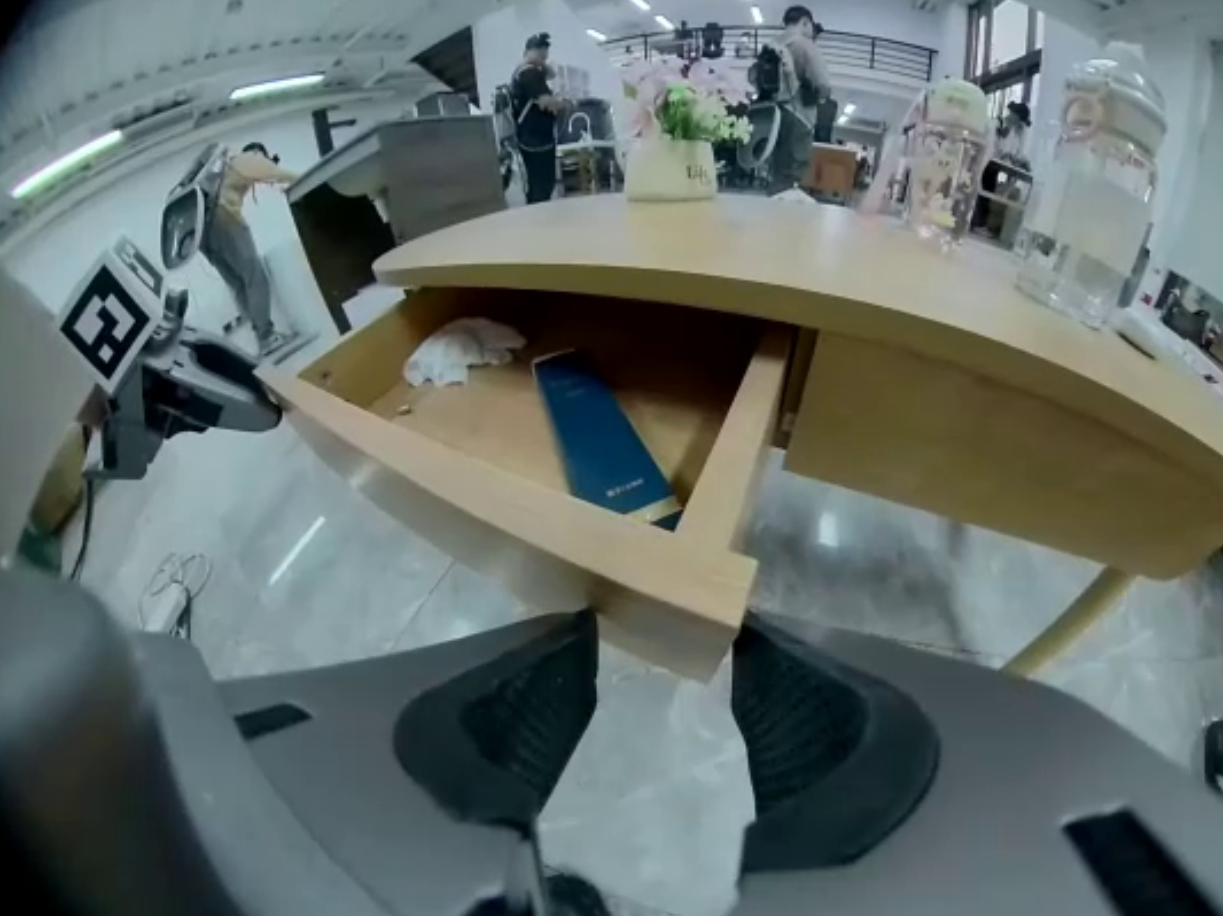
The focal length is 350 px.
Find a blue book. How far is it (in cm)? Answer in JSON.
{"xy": [613, 474], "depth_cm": 17.3}
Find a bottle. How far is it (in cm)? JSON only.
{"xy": [930, 171], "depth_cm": 25.8}
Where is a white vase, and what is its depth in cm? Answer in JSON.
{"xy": [664, 171], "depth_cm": 35.8}
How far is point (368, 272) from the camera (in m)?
1.207
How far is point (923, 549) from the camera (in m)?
0.515
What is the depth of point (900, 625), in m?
0.426
